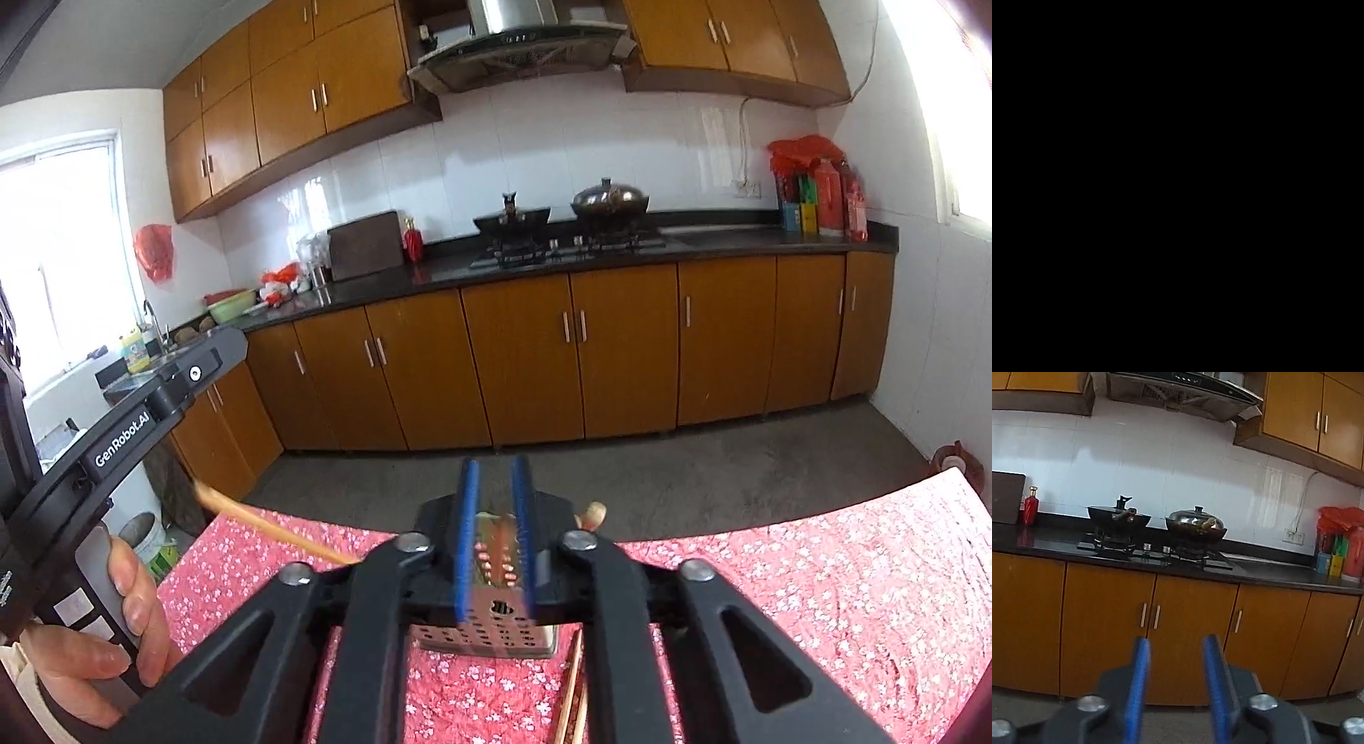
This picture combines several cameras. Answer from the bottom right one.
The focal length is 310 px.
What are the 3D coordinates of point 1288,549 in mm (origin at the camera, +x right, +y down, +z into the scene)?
(749, -59, 2016)

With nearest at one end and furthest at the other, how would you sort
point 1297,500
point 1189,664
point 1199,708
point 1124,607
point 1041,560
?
point 1041,560 < point 1124,607 < point 1189,664 < point 1199,708 < point 1297,500

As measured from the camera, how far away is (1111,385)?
4.632ft

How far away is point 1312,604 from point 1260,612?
306 mm

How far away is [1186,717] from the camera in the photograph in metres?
1.42

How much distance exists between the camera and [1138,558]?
132.5 cm

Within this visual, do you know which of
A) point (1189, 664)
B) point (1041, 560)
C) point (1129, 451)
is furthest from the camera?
point (1129, 451)

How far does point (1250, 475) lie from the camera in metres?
1.88

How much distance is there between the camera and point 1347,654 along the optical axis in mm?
1592

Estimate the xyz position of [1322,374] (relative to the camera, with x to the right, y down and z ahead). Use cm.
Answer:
(86.7, -110.9, 147.5)

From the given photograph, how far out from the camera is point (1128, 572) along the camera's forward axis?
125.6 centimetres

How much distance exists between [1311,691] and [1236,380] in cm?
199.5

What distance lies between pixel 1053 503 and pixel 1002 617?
758 mm

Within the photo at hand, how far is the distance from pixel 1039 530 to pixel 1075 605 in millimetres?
550

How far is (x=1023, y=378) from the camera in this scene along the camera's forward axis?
3.873ft

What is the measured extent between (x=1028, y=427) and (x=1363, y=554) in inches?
85.93

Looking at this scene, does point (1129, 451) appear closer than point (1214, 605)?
No

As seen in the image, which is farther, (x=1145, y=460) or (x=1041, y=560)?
(x=1145, y=460)

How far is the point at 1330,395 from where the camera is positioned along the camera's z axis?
150.8 cm

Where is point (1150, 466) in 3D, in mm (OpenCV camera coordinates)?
(-157, -531, 1748)

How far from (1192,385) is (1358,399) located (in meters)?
1.13

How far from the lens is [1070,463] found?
1651 mm

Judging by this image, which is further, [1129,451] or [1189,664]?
[1129,451]
